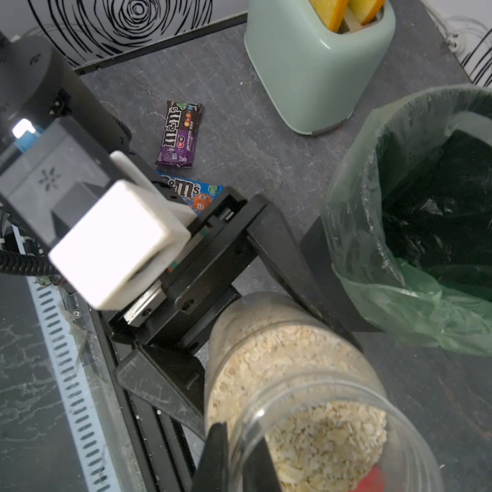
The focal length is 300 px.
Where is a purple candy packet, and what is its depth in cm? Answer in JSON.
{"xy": [182, 112], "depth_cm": 50.3}
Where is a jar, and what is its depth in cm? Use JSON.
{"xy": [310, 369], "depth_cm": 10.2}
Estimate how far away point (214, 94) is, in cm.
53.3
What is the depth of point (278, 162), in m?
0.512
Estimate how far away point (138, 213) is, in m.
0.085
